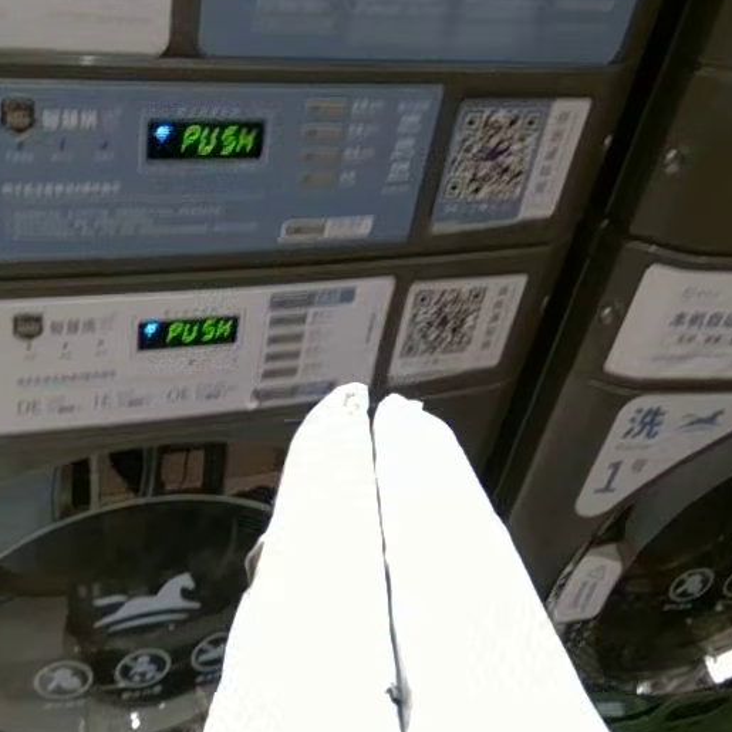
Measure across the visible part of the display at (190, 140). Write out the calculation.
True span ≈ 6.8 cm
Edge pixels: (147, 140), (263, 140)
Span in the image = 263 − 147 = 116 px
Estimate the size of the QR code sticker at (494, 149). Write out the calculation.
True span ≈ 6.2 cm
Edge pixels: (480, 201), (506, 106)
Span in the image = √((506 − 480)² + (201 − 106)²) = 98 px
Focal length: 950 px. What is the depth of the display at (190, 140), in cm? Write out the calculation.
Distance = focal length × true span ÷ span in the image = 950 × 6.8 ÷ 116 = 55.7 cm
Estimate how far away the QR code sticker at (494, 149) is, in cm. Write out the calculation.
Distance = focal length × true span ÷ span in the image = 950 × 6.2 ÷ 98 = 60.1 cm
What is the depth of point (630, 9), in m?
0.589
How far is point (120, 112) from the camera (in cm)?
51.7
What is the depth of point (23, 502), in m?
0.706
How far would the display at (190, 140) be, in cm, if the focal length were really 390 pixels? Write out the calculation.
Distance = focal length × true span ÷ span in the image = 390 × 6.8 ÷ 116 = 22.9 cm
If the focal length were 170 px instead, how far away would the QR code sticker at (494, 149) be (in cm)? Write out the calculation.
Distance = focal length × true span ÷ span in the image = 170 × 6.2 ÷ 98 = 10.8 cm
